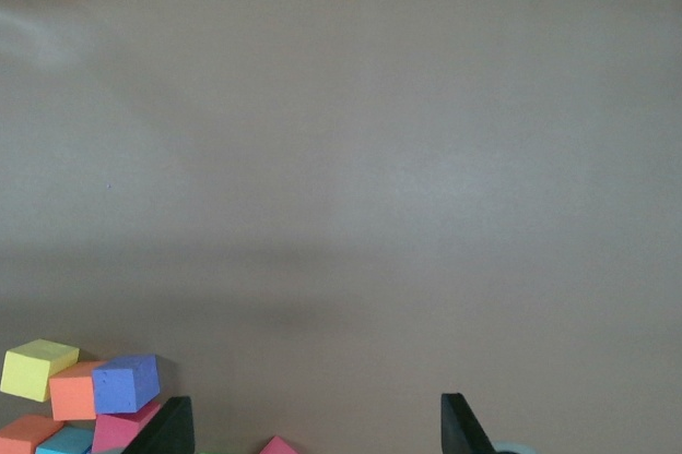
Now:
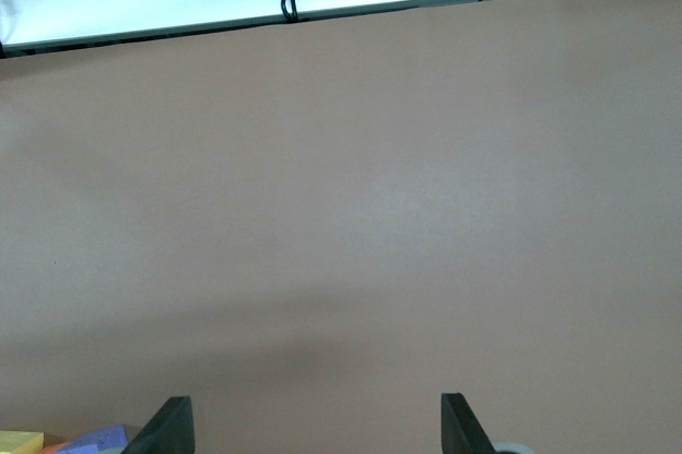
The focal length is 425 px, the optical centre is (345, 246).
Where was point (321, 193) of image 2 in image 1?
[387, 163]
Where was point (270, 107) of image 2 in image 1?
[349, 64]
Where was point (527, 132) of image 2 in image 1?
[609, 136]
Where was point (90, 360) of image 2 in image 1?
[131, 288]
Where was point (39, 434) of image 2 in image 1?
[75, 350]
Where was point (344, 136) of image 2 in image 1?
[420, 108]
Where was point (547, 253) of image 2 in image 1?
[601, 263]
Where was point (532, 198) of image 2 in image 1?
[599, 205]
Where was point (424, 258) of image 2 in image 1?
[478, 246]
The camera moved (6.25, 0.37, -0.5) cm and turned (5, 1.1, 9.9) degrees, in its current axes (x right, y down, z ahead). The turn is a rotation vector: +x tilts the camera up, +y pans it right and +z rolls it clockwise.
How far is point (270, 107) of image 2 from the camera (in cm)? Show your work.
Match in image 1: (349, 64)
Lens distortion: small
Corrected for the turn = (349, 64) rotated by (-5, -1.1, -9.9) degrees = (314, 109)
Disparity in x = 314 - 270 = 44 px
Pixels from centre = 314 - 345 = -31 px
Depth = (focal length · move right - pixels from centre · move ahead) / disparity = (425 · 6.25 - (-31) · (-0.5)) / 44 = (2656.25 - 15.5) / 44 = 2640.75 / 44 = 60.0 cm
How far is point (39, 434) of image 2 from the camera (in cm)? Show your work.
Match in image 1: (75, 350)
Lens distortion: small
Corrected for the turn = (75, 350) rotated by (-5, -1.1, -9.9) degrees = (81, 440)
Disparity in x = 81 - 39 = 42 px
Pixels from centre = 81 - 345 = -264 px
Depth = (focal length · move right - pixels from centre · move ahead) / disparity = (425 · 6.25 - (-264) · (-0.5)) / 42 = (2656.25 - 132) / 42 = 2524.25 / 42 = 60.1 cm
